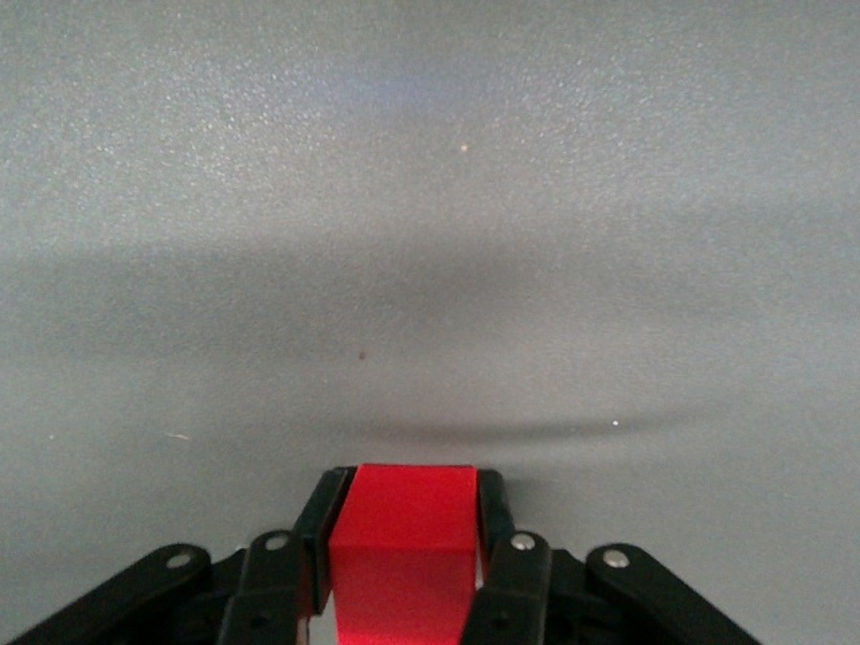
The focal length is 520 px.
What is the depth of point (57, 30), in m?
0.125
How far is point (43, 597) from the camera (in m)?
0.163
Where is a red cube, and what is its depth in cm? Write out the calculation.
Location: (402, 546)
Edges: (328, 554), (479, 554)
Span in the image = 479 - 328 = 151 px
Actual span: about 3.5 cm
Distance = focal length * actual span / span in the image = 520 * 3.5 / 151 = 12.1 cm
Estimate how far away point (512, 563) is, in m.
0.108
